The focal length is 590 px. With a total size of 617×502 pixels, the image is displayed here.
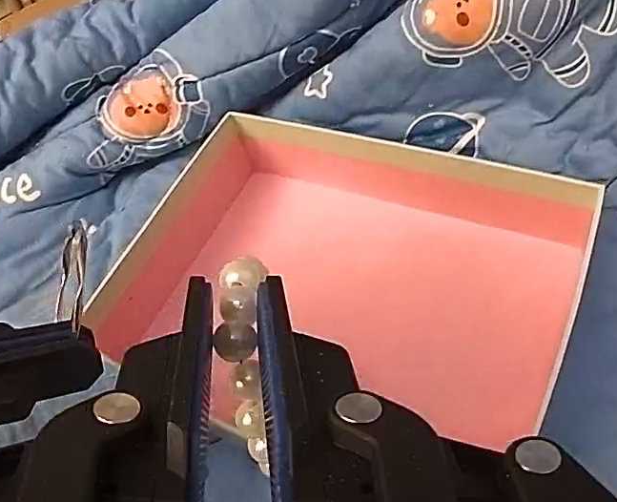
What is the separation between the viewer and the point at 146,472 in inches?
2.94

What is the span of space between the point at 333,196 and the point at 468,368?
0.125 m

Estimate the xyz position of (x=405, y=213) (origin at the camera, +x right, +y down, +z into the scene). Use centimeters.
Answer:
(5.2, -1.9, 30.9)

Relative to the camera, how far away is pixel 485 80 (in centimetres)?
29.5

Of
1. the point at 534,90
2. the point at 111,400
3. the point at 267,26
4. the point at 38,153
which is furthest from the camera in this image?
the point at 38,153

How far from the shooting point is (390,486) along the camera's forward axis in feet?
0.236

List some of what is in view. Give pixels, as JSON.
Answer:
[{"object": "pearl bracelet", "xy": [239, 279]}]

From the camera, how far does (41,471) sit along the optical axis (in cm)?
6.8

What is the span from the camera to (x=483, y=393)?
24.8 cm

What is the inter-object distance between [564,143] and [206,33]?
0.213m

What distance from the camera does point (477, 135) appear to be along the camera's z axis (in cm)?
31.5

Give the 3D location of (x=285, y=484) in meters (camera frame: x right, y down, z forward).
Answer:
(-0.002, 0.032, 0.076)

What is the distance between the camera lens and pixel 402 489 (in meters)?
0.072

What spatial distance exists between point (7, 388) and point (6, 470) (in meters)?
0.078

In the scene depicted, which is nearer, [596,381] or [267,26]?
[596,381]

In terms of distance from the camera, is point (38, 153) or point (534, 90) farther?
point (38, 153)

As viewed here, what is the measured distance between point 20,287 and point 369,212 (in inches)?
8.24

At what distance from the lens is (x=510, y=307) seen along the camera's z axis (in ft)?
0.873
